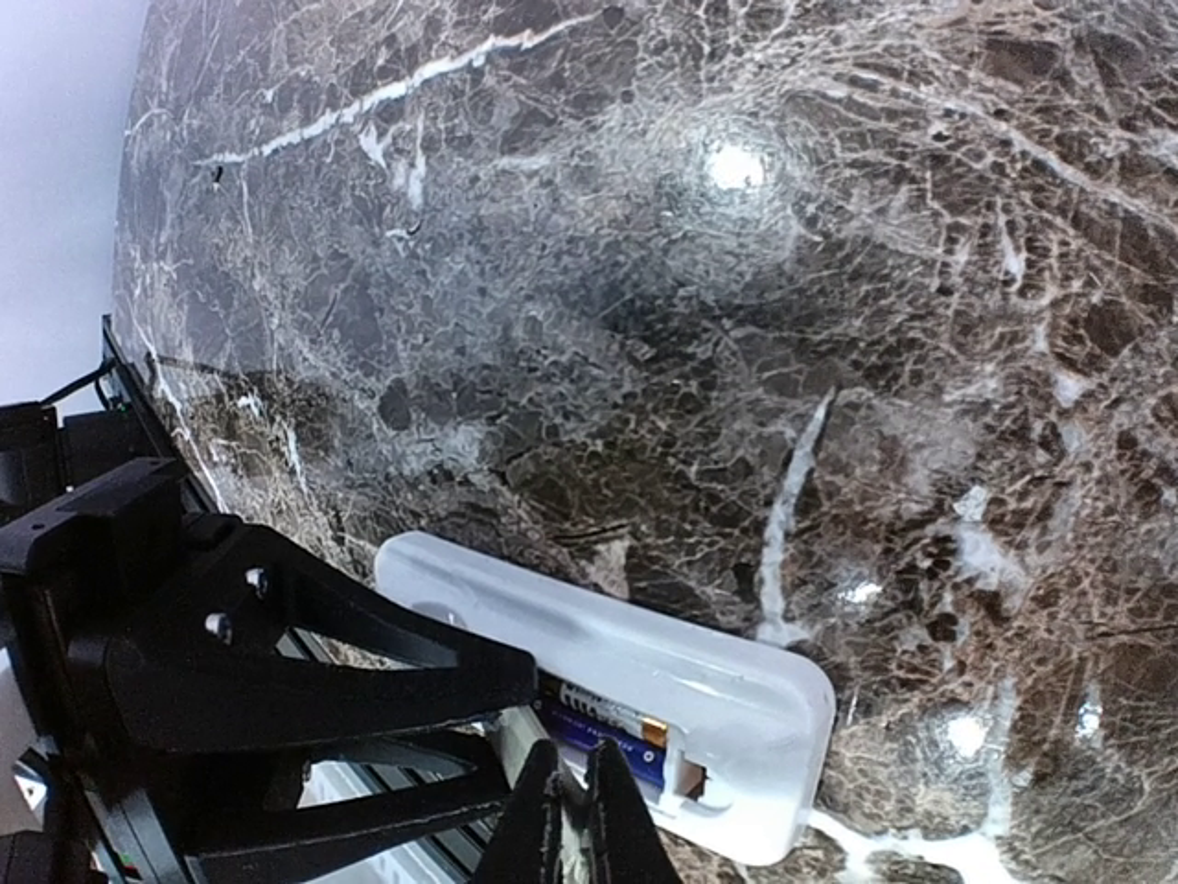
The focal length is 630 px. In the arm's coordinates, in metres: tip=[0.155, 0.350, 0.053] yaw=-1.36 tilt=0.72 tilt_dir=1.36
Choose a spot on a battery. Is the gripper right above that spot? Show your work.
Battery: pixel (582, 700)
Going straight down, the gripper lands at: (656, 698)
Gap right in the image ≈ -0.018 m
Gap up in the image ≈ -0.007 m
Image right, in the arm's axes = (cos(yaw), sin(yaw)) = (cos(-1.36), sin(-1.36)) = (0.209, -0.978)
Image up, in the arm's axes = (-sin(yaw), cos(yaw)) = (0.978, 0.209)
Move = gap right · image right + gap up · image up = -0.018 · (0.209, -0.978) + (-0.007) · (0.978, 0.209) = (-0.011, 0.016) m
Goal = tip + move = (0.155, 0.350) + (-0.011, 0.016) = (0.144, 0.366) m
Distance to move = √((-0.011)² + 0.016²) = 0.019 m
Lined up (within 0.02 m)? 0.019 < 0.02, so yes
